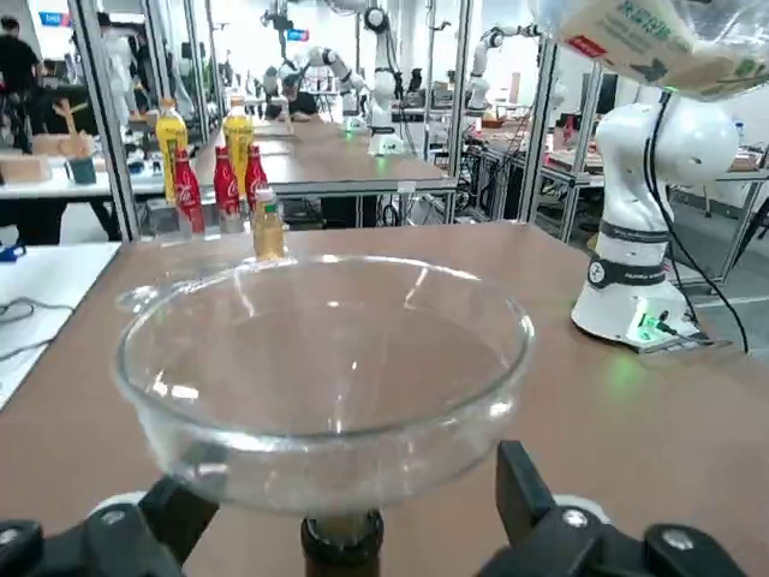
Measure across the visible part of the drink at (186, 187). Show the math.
Physical span ≈ 18.7 cm
Edges: (182, 151), (193, 235)
Apparent span = √((193 - 182)² + (235 - 151)²) = 85 px
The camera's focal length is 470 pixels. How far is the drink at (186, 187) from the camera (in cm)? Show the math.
Depth = focal length × physical span / apparent span = 470 × 18.7 / 85 = 103.4 cm
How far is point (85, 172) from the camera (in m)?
1.843
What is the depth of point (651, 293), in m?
0.788
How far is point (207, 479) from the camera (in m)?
0.096
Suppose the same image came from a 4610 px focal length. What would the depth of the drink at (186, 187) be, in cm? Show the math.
Depth = focal length × physical span / apparent span = 4610 × 18.7 / 85 = 1014.2 cm
